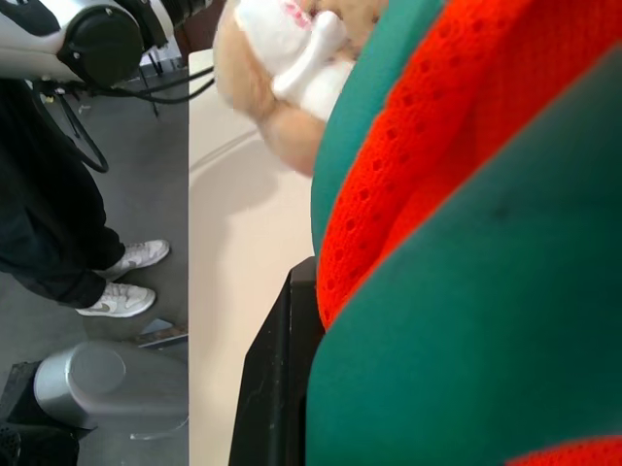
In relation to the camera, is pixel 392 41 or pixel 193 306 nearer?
pixel 392 41

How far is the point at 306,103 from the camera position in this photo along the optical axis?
0.118 meters

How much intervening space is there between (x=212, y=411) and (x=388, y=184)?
9.66 inches

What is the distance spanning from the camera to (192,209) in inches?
15.02

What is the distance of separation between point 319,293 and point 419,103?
3.2 centimetres

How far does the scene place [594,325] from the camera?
0.145 ft

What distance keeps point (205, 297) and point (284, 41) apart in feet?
0.785

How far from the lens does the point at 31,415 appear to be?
1.122 ft

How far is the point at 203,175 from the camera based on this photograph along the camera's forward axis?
41.3 cm

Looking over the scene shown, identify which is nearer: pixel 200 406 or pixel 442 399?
pixel 442 399

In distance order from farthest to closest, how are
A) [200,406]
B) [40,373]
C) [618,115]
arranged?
[40,373] → [200,406] → [618,115]

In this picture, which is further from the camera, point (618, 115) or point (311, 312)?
point (311, 312)

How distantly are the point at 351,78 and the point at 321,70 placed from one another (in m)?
0.056

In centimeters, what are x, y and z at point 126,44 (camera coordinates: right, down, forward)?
(-13.3, -14.1, 28.2)

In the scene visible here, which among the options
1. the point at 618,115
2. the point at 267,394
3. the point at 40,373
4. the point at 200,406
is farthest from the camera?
the point at 40,373

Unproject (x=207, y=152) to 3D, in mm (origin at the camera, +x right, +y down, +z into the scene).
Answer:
(-113, -92, 438)

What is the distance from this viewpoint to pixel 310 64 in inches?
4.51

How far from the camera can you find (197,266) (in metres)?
0.334

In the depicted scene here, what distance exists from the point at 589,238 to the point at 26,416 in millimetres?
442

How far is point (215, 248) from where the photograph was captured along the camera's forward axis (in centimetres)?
34.4

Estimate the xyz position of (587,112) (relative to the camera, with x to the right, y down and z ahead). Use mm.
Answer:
(30, -13, 41)

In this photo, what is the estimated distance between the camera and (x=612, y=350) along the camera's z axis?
0.044m

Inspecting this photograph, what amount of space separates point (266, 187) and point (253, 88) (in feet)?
0.866
